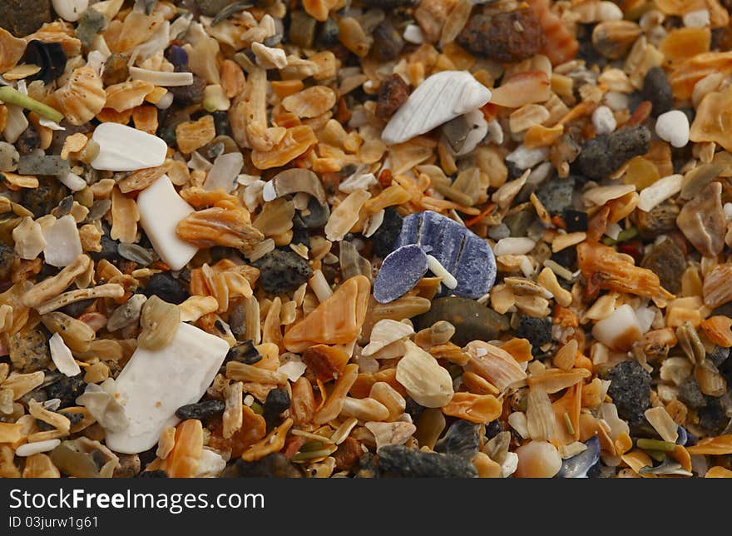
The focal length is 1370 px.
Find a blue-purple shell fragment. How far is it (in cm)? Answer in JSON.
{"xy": [452, 250], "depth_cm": 12.3}
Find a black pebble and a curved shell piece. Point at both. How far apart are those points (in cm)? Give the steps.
Black pebble: pixel (423, 464), depth ≈ 11.3 cm
Curved shell piece: pixel (436, 105), depth ≈ 12.7 cm
Difference across the image ≈ 3.1 cm
Depth difference = 12.7 − 11.3 = 1.4 cm
Straight-line distance = √(difference across the image² + depth difference²) = √(3.1² + 1.4²) = 3.4 cm
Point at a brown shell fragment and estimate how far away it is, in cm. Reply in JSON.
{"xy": [617, 273], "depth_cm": 12.5}
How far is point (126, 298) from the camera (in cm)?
11.9
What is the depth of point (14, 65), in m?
0.122
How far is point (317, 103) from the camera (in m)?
0.128
